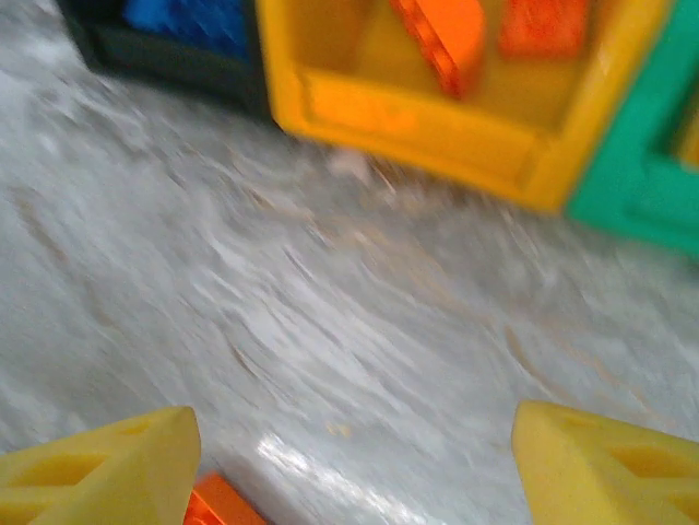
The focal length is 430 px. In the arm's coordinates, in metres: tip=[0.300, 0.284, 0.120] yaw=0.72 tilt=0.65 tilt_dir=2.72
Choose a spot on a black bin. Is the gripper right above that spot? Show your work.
Black bin: pixel (165, 54)
Where the gripper would land: (424, 373)
Error right in the picture ≈ -0.105 m
Error up in the picture ≈ 0.146 m
Picture right, in the arm's axes = (cos(yaw), sin(yaw)) = (cos(0.72), sin(0.72)) = (0.752, 0.659)
Picture up, in the arm's axes = (-sin(yaw), cos(yaw)) = (-0.659, 0.752)
Move = error right * picture right + error up * picture up = -0.105 * (0.752, 0.659) + 0.146 * (-0.659, 0.752) = (-0.175, 0.041) m
New position = tip + move = (0.300, 0.284) + (-0.175, 0.041) = (0.125, 0.325) m
Length of the move = sqrt((-0.175)^2 + 0.041^2) = 0.180 m
Lined up (within 0.02 m)? 0.180 >= 0.02, so no
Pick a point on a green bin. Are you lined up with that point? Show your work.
Green bin: pixel (644, 174)
Where the gripper would land: (424, 373)
Error right in the picture ≈ 0.077 m
Error up in the picture ≈ 0.065 m
Picture right, in the arm's axes = (cos(yaw), sin(yaw)) = (cos(0.72), sin(0.72)) = (0.752, 0.659)
Picture up, in the arm's axes = (-sin(yaw), cos(yaw)) = (-0.659, 0.752)
Move = error right * picture right + error up * picture up = 0.077 * (0.752, 0.659) + 0.065 * (-0.659, 0.752) = (0.015, 0.100) m
New position = tip + move = (0.300, 0.284) + (0.015, 0.100) = (0.315, 0.384) m
Length of the move = sqrt(0.015^2 + 0.100^2) = 0.101 m
Lined up (within 0.02 m)? 0.101 >= 0.02, so no
